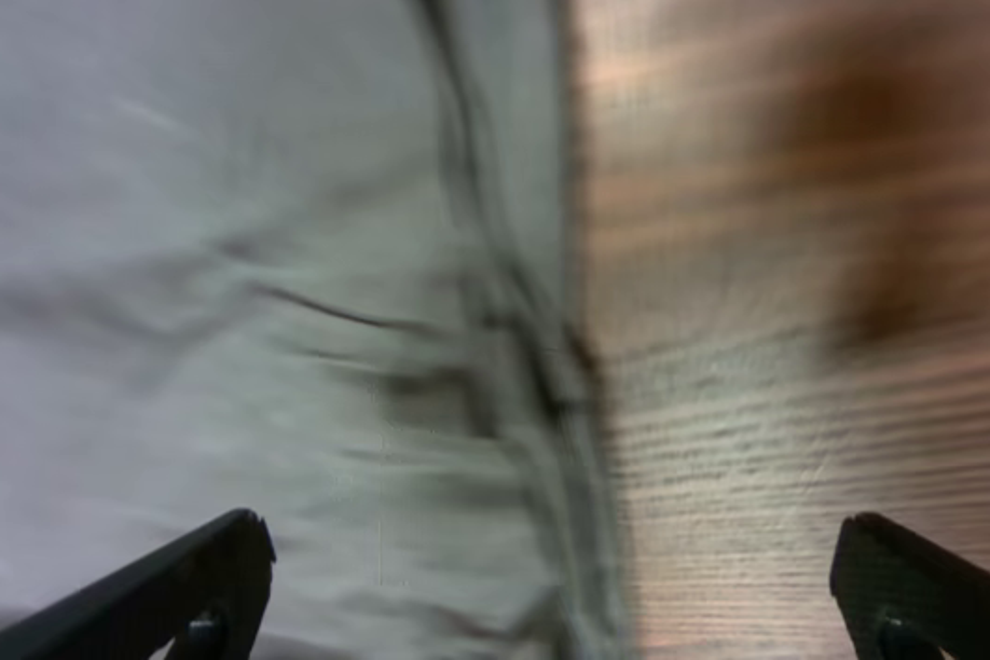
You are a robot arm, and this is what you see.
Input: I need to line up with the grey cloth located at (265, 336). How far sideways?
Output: left by 7.5 centimeters
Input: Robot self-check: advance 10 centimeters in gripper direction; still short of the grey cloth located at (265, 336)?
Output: no
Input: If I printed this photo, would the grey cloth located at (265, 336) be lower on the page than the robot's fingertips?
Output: no
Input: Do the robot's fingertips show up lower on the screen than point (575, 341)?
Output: yes
